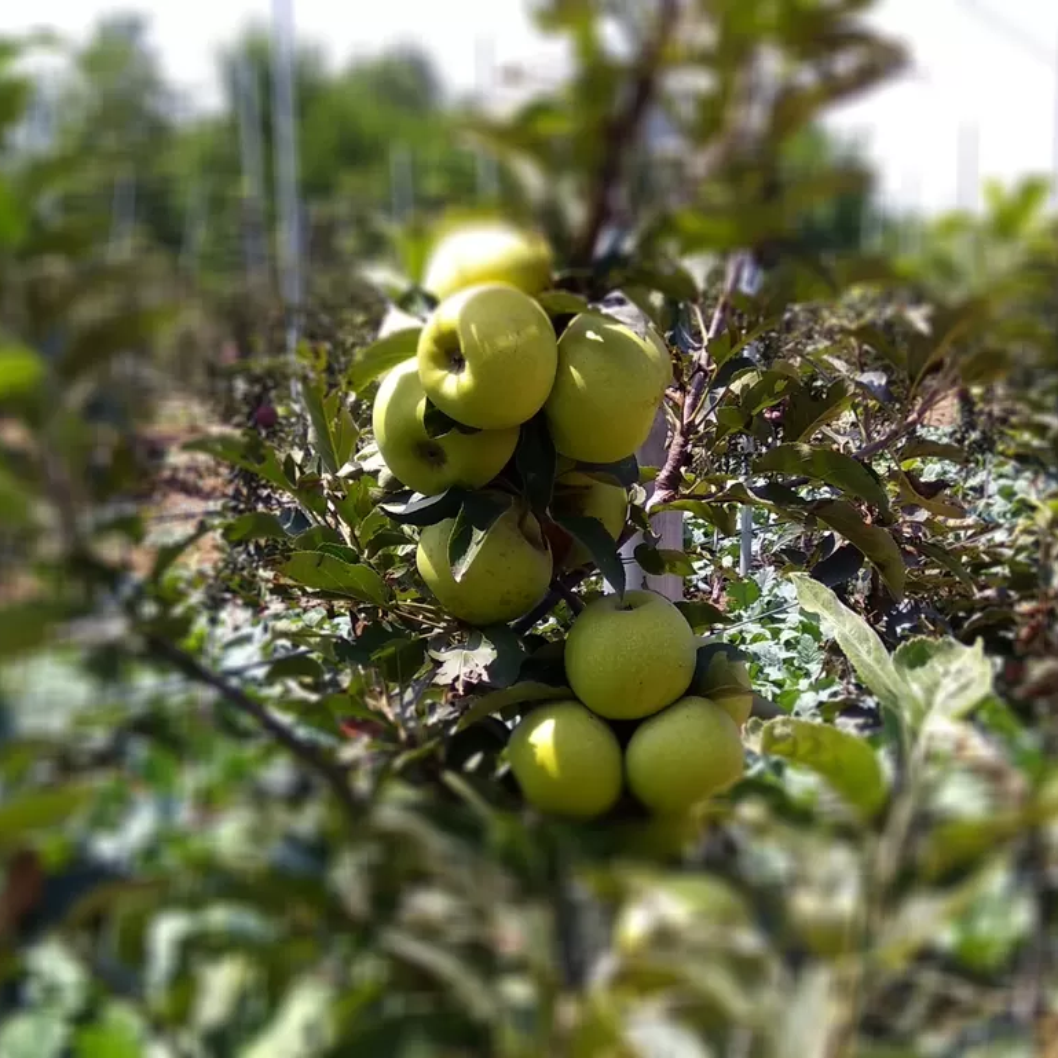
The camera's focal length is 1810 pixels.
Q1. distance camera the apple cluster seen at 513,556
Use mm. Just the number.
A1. 929

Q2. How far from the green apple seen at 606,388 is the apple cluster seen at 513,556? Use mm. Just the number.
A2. 106

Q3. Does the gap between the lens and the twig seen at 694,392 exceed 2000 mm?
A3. no

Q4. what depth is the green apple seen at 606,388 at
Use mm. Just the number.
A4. 883

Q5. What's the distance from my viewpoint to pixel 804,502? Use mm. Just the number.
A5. 913

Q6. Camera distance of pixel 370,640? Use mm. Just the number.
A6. 957

